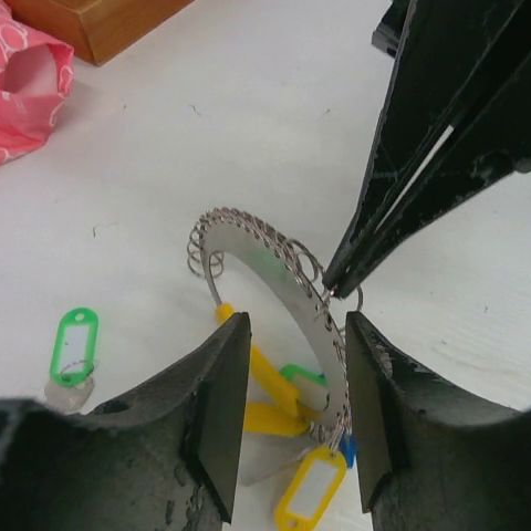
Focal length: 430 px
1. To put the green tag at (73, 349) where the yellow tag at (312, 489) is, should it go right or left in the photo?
Right.
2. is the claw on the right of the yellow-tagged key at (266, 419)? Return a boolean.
True
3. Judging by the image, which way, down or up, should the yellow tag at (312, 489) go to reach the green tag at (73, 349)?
Up.
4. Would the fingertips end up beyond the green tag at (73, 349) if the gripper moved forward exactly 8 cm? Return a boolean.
True
